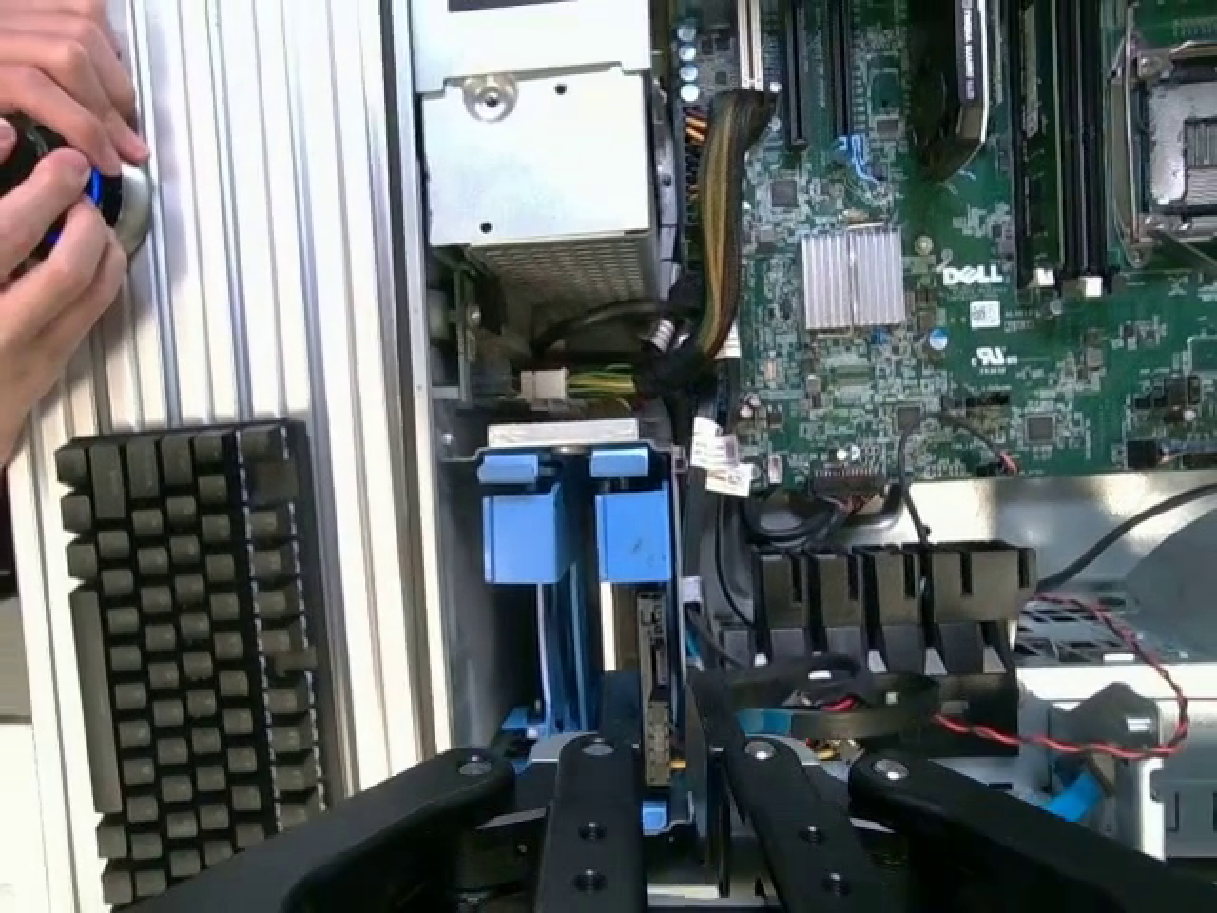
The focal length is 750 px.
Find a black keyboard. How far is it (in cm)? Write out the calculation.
Location: (189, 647)
Edge pixels: (80, 673), (320, 649)
Apparent size = sqrt((320 - 80)^2 + (673 - 649)^2) = 241 px
Physical size: about 12.3 cm
Depth = focal length * physical size / apparent size = 750 * 12.3 / 241 = 38.3 cm
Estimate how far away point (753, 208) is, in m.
0.348
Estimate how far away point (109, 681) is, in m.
0.377
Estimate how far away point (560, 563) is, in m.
0.227
